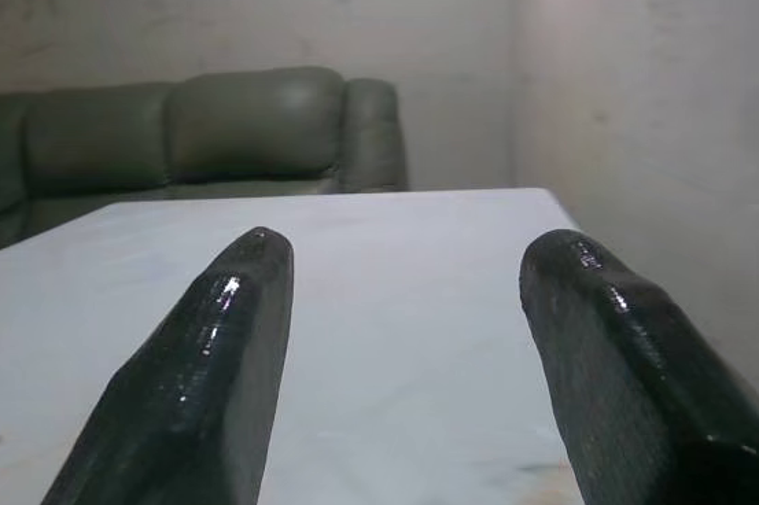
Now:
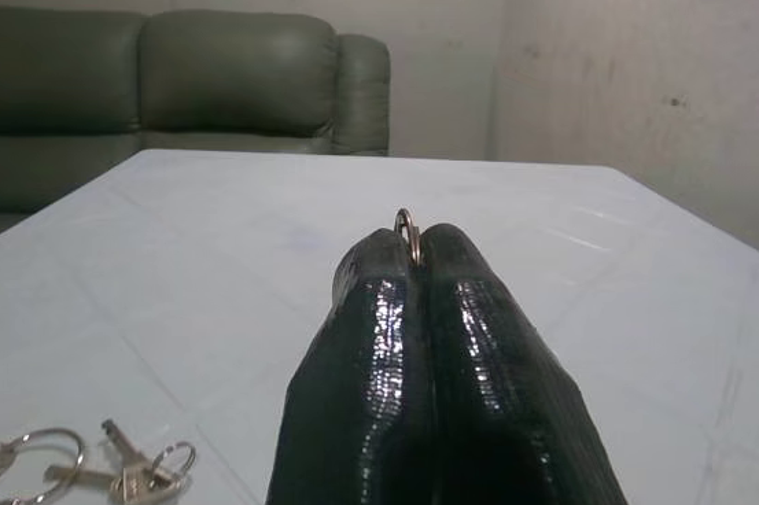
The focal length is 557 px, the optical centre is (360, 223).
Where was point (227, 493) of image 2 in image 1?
out of view
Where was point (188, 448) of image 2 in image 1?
out of view
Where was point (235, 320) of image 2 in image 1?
[27, 344]
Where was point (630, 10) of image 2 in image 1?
[576, 28]
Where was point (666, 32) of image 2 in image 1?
[599, 47]
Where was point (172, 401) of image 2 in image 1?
out of view
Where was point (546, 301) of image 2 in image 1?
[316, 324]
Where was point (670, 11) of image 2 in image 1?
[601, 26]
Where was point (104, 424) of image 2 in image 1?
out of view
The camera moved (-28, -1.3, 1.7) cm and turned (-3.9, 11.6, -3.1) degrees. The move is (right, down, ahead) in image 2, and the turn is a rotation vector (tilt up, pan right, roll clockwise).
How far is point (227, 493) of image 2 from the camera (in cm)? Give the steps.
In image 1: out of view, so can't triangulate
Depth ≈ 24.0 cm
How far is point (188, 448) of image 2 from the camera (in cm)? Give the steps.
In image 1: out of view, so can't triangulate
Depth ≈ 26.3 cm
